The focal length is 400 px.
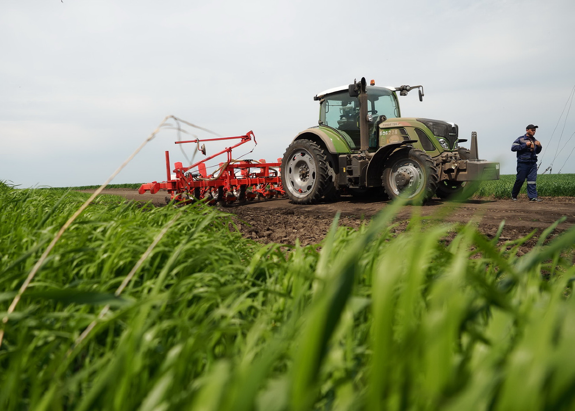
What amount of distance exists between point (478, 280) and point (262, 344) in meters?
0.68

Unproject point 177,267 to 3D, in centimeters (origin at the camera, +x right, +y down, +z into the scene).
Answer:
(-48, 27, 172)

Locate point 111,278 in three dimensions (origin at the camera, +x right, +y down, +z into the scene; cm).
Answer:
(-73, 30, 165)

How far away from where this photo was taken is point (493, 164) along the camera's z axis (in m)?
5.80

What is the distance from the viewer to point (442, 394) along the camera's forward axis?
1.91 ft

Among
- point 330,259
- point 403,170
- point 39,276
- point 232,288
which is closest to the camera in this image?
point 232,288

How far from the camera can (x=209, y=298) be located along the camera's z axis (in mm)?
1285

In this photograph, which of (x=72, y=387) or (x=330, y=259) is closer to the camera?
(x=72, y=387)

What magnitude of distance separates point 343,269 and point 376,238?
1.58 metres

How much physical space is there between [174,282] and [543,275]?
10.7ft

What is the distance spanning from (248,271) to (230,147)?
829 cm

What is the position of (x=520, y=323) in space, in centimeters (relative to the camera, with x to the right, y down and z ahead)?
(52, 26, 89)

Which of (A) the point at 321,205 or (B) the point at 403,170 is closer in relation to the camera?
(B) the point at 403,170

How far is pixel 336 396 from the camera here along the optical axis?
0.83 m

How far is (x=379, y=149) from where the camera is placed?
25.0 ft

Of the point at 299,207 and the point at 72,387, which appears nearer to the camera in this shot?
the point at 72,387

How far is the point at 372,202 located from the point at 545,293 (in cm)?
751

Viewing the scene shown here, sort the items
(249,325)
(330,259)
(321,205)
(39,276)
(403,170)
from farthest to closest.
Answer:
(321,205), (403,170), (330,259), (39,276), (249,325)

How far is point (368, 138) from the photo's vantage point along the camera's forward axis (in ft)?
27.8

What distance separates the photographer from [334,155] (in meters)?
8.78

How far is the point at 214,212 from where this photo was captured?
2.32m

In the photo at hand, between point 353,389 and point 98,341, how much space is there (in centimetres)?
92

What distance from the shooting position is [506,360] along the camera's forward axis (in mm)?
725
